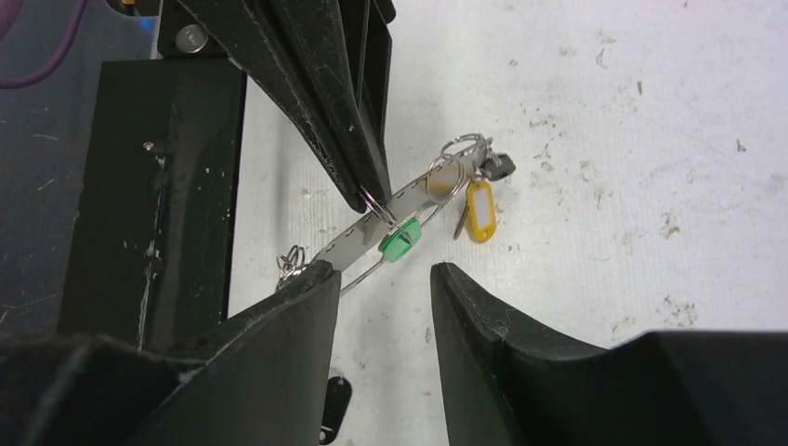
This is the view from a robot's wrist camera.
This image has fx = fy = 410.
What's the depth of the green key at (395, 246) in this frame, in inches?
6.5

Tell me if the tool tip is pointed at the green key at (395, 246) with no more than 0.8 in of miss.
Yes.

